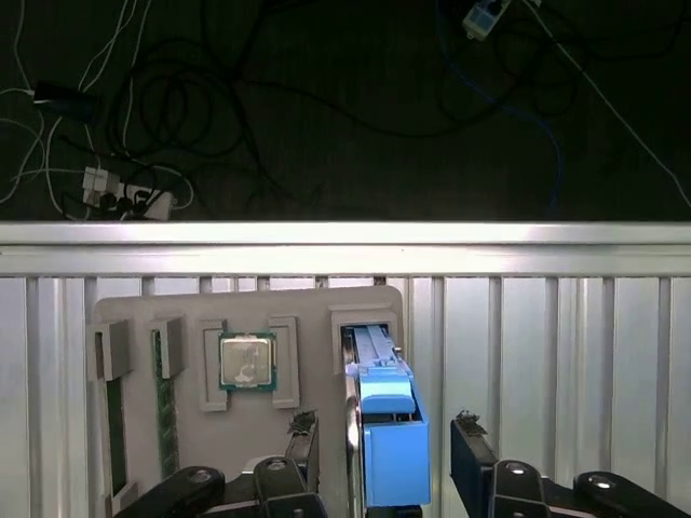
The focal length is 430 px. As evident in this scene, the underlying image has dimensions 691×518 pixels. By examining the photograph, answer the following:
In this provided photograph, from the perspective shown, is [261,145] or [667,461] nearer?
[667,461]

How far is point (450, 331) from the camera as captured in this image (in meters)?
0.29

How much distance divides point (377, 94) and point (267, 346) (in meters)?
0.93

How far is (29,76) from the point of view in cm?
107.7

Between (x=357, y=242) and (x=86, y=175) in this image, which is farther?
(x=86, y=175)

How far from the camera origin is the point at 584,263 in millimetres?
289

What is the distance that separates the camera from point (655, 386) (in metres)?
0.29

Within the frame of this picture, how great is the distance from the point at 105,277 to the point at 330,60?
93.1cm

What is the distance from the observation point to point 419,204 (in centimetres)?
107.4

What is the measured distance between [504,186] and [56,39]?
1.20 m

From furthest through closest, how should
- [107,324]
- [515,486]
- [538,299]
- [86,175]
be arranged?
1. [86,175]
2. [538,299]
3. [107,324]
4. [515,486]

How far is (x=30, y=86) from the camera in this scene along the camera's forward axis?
3.538 feet

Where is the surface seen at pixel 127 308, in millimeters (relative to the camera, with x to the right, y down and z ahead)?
(-144, 29, 281)

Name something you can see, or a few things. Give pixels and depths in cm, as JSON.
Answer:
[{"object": "processor chip", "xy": [245, 360], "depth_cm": 27.1}, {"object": "grey tray", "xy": [194, 313], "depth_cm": 28.1}, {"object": "disk", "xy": [375, 356], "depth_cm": 17.3}]

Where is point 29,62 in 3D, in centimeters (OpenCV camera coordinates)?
(-80.4, -51.5, 107.6)

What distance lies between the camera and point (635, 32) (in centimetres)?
106.2

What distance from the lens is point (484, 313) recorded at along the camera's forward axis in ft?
0.95

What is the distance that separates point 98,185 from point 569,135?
1.19 metres
